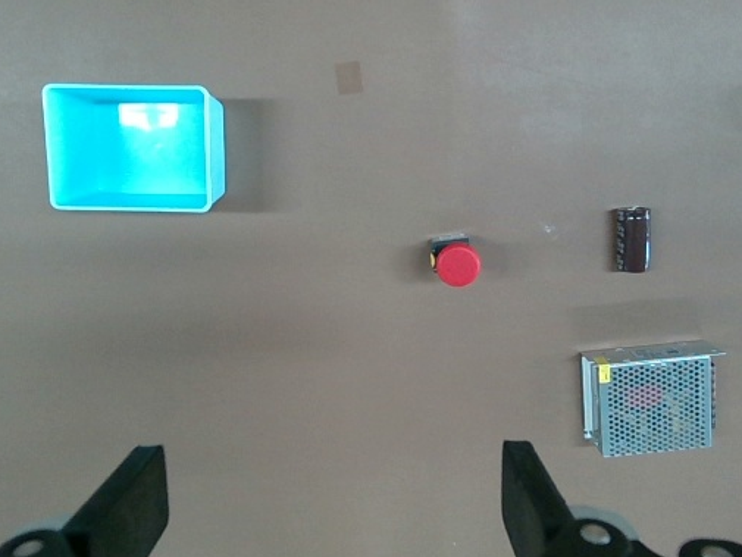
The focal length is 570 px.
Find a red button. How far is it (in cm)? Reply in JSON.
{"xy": [459, 260], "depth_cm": 50.1}
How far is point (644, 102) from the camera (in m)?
0.544
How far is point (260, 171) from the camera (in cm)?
56.2
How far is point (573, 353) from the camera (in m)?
0.586
